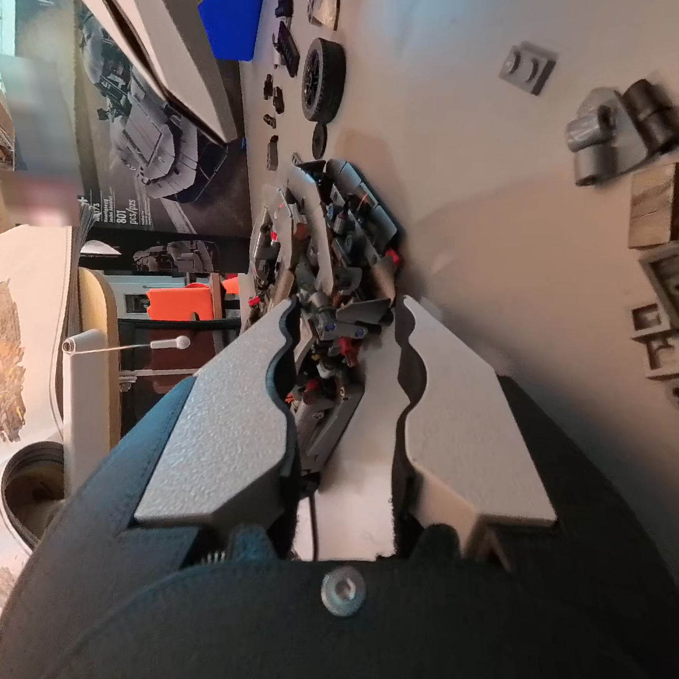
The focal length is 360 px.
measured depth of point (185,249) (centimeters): 49.6
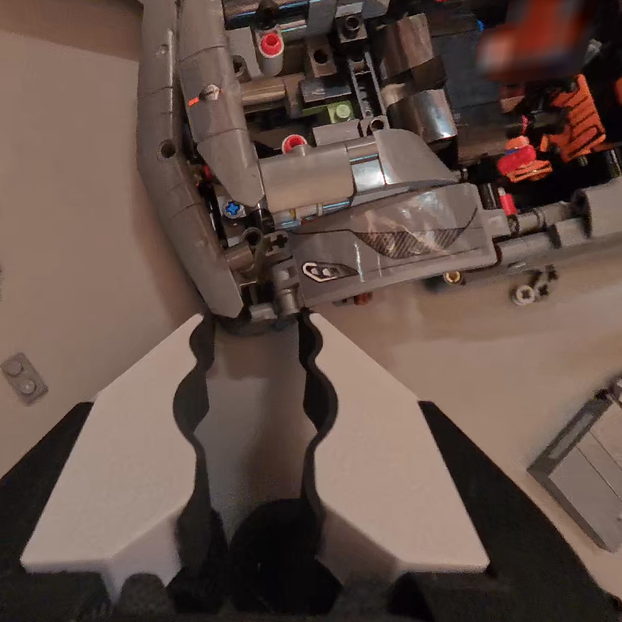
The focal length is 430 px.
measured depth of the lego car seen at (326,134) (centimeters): 13.2
